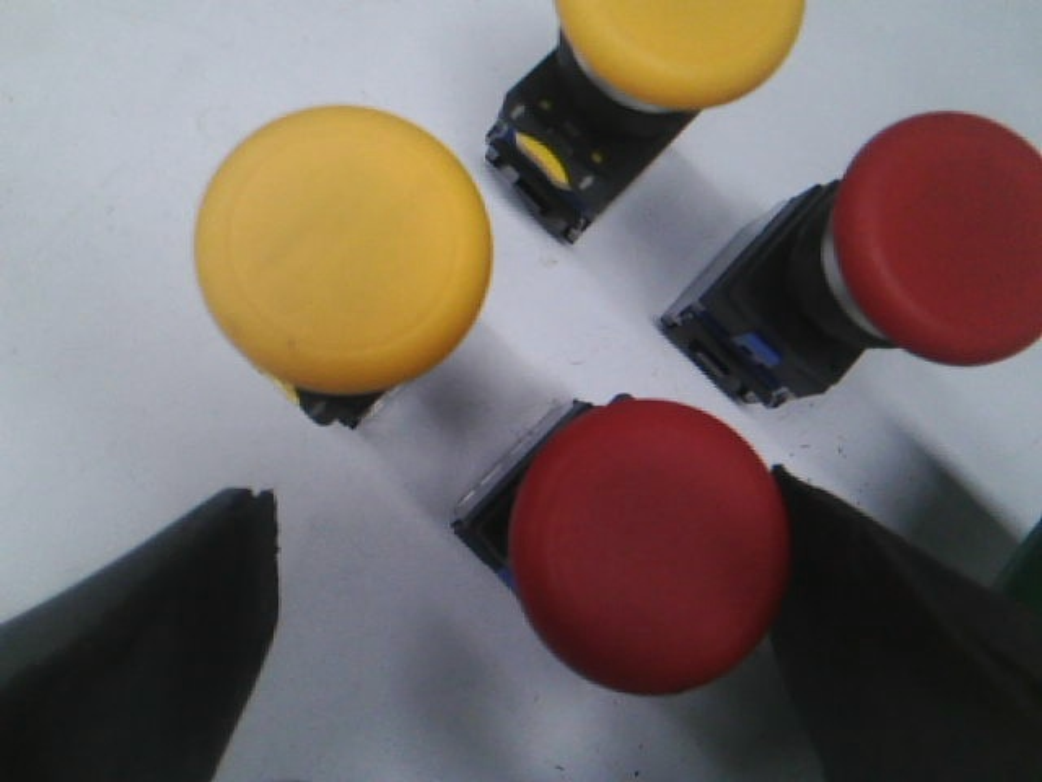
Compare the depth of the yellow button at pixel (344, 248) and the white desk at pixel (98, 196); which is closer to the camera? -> yellow button
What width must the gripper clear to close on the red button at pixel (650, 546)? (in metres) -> 0.038
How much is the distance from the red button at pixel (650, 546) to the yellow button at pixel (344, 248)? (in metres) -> 0.055
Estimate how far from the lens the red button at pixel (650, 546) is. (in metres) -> 0.104
